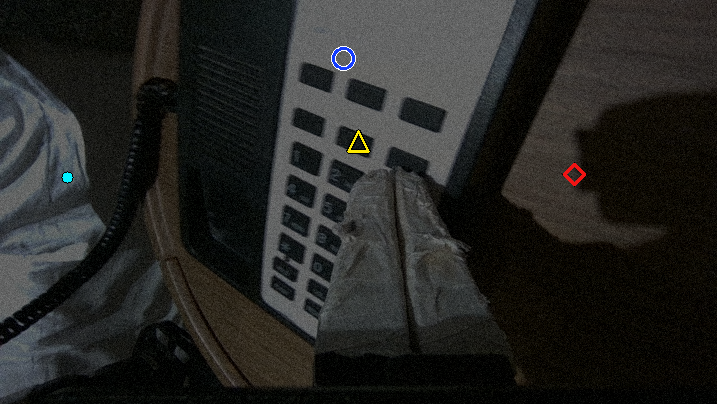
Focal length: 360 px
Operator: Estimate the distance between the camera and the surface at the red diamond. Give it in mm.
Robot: Approximately 136 millimeters.
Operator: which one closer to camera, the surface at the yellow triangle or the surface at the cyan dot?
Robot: That would be the surface at the yellow triangle.
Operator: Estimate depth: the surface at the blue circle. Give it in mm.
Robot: About 119 millimeters.
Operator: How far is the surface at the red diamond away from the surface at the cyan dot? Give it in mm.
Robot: The distance is about 576 millimeters.
